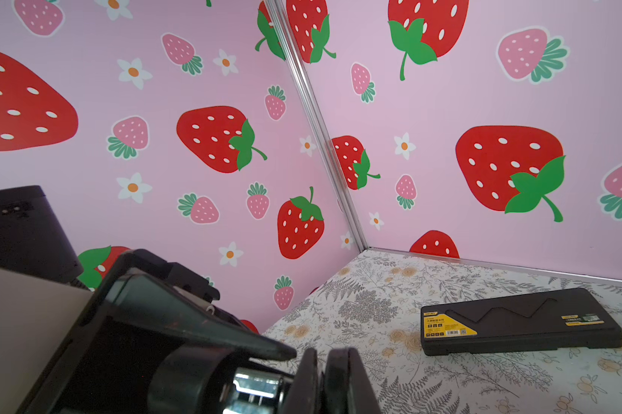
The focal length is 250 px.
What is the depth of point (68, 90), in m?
0.51
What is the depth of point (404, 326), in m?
0.50
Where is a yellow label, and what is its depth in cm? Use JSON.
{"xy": [443, 326], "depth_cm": 42.6}
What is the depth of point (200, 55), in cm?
65.1
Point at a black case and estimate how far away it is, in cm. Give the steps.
Location: (561, 318)
Opposite edges: (520, 295), (522, 351)
Apparent size = √((522 − 520)² + (351 − 295)²) = 56 px
True size ≈ 8.7 cm
Distance from the camera = focal length × true size / apparent size = 250 × 8.7 / 56 = 38.8 cm
